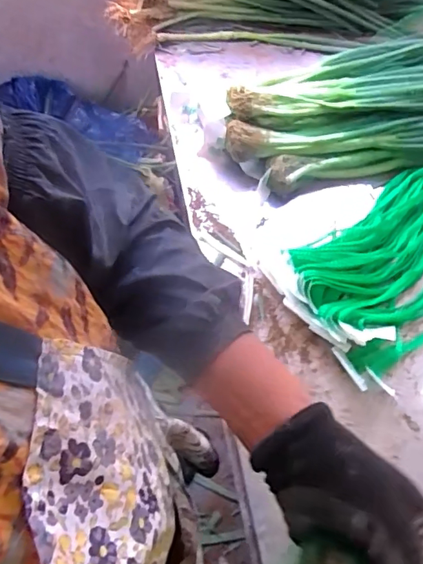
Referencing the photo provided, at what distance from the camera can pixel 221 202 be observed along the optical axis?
2.684 ft

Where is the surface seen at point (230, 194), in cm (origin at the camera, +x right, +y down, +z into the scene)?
(3.4, -15.2, 82.7)

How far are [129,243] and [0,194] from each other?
142 millimetres

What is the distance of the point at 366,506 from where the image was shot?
30.4cm

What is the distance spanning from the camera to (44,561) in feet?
0.791

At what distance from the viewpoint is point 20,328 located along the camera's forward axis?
0.265 metres

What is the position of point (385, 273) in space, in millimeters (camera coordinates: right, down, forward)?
(260, -17, 736)

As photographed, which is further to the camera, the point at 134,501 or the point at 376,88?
the point at 376,88

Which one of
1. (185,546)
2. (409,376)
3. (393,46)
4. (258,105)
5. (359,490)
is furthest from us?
(393,46)

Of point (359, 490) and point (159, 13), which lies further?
point (159, 13)

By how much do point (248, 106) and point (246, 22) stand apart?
35.6cm

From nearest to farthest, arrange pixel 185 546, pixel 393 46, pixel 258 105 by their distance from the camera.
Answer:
pixel 185 546, pixel 258 105, pixel 393 46

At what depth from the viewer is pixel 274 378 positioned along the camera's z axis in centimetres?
35.8

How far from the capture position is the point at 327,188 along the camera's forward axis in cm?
83.4

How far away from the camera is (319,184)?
0.828 meters

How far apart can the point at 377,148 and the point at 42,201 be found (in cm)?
66.8

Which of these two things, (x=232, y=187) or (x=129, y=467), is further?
(x=232, y=187)

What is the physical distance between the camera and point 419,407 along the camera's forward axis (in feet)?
2.230

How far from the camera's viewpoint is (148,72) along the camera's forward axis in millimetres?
1300

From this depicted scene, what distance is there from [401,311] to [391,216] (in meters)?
0.153

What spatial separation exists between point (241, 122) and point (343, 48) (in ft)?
1.171

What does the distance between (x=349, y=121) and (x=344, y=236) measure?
21.5 cm

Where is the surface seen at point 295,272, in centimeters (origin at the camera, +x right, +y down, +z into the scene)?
(12.2, -1.8, 71.5)
